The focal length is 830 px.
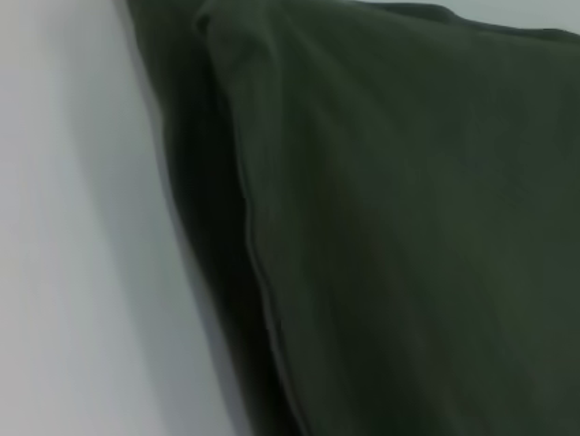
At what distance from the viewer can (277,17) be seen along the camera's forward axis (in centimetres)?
27.4

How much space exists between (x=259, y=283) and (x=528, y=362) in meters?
0.086

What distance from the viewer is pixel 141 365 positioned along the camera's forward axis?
0.661ft

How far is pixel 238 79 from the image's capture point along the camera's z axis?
0.823 ft

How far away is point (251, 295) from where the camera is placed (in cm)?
22.8

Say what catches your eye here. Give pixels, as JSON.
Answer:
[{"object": "shirt", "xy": [459, 248]}]

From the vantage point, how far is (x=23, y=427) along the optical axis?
0.180 meters

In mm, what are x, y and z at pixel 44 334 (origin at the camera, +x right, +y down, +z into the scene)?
(-58, 27, 194)

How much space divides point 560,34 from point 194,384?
264mm

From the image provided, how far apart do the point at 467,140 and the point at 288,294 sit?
0.361ft

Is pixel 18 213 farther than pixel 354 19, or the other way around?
pixel 354 19

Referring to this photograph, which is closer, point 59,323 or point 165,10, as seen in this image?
point 59,323

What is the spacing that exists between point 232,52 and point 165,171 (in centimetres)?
4.3

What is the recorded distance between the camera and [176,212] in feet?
0.763

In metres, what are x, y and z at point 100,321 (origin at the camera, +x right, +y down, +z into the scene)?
(-0.046, 0.025, 0.203)

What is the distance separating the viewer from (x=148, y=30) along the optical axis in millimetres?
261

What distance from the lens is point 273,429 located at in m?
0.209

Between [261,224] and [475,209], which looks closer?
[261,224]
